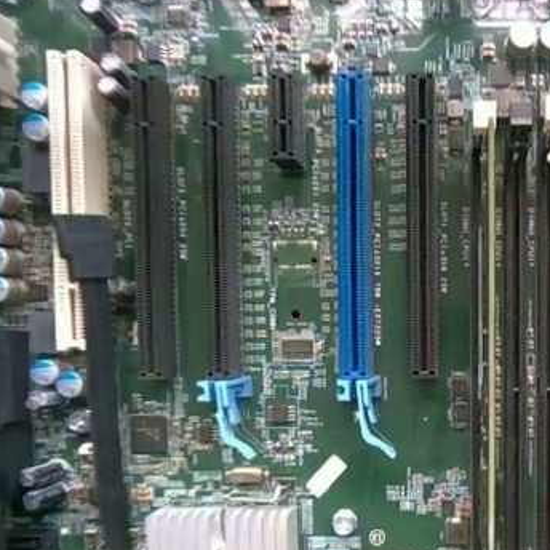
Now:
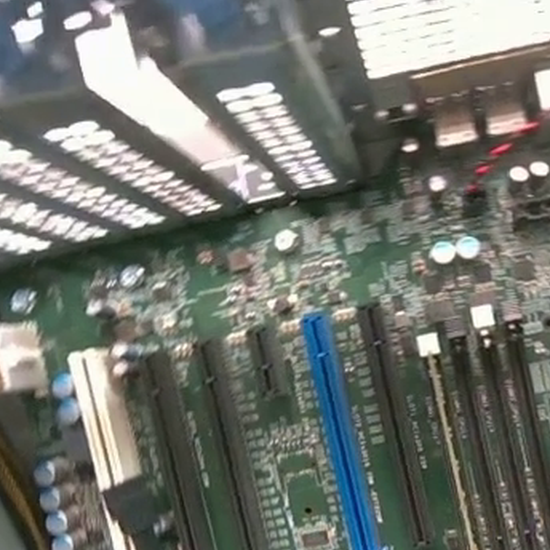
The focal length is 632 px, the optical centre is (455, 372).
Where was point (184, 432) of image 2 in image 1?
[170, 188]
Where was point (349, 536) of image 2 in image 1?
[338, 352]
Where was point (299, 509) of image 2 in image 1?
[286, 309]
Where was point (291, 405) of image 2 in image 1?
[304, 182]
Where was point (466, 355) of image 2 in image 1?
[522, 166]
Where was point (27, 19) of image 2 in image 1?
out of view
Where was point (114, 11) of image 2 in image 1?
out of view
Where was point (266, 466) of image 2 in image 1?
[257, 250]
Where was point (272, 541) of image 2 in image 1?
[246, 341]
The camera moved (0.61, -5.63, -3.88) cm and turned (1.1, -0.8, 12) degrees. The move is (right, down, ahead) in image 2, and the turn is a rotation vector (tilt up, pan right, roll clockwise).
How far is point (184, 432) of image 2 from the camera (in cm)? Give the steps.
Same point in image 1: (170, 188)
Lens distortion: small
Without the rotation = (170, 188) rotated by (-1.1, 0.8, -12) degrees = (151, 264)
Disparity in y = 264 - 432 = -168 px
Pixels from centre = 264 - 372 = -108 px
Depth = (focal length * move down - pixels from centre * move ahead) / disparity = (632 * (-5.63) - (-108) * (-3.88)) / (-168) = (-3558.16 - 419.04) / (-168) = -3977.2 / (-168) = 23.7 cm
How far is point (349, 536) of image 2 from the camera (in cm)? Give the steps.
Same point in image 1: (338, 352)
Lens distortion: small
Without the rotation = (338, 352) rotated by (-1.1, 0.8, -12) degrees = (347, 388)
Disparity in y = 388 - 536 = -148 px
Pixels from centre = 388 - 372 = 16 px
Depth = (focal length * move down - pixels from centre * move ahead) / disparity = (632 * (-5.63) - 16 * (-3.88)) / (-148) = (-3558.16 - (-62.08)) / (-148) = -3496.08 / (-148) = 23.6 cm
